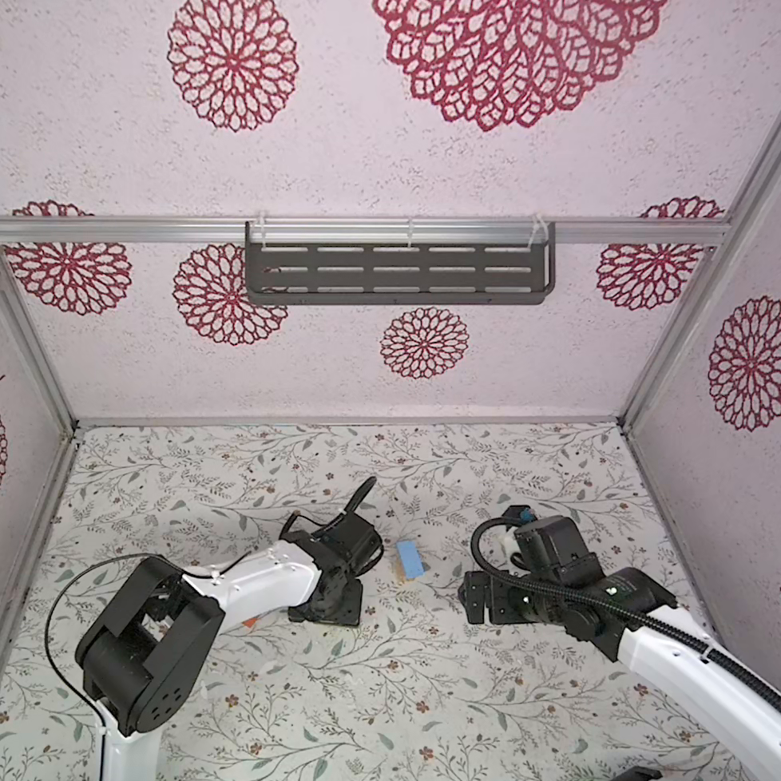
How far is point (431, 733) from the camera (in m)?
0.85
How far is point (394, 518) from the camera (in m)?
1.09
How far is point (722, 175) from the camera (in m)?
0.91
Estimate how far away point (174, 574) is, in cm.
53.0
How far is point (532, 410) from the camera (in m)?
1.28
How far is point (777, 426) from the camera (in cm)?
90.1
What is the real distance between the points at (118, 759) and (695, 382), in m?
1.11
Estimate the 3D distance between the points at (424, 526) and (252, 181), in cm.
63.8
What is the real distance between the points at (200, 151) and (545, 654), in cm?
92.0
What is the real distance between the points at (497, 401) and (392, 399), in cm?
22.4
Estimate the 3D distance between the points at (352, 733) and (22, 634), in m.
0.54
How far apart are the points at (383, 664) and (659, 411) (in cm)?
79.0
